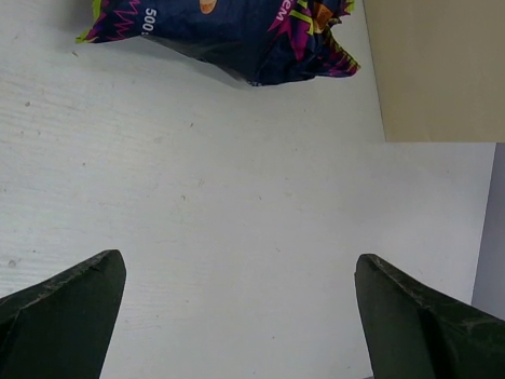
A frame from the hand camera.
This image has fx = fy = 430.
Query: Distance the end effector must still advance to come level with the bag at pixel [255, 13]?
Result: Close to 19.5 cm.
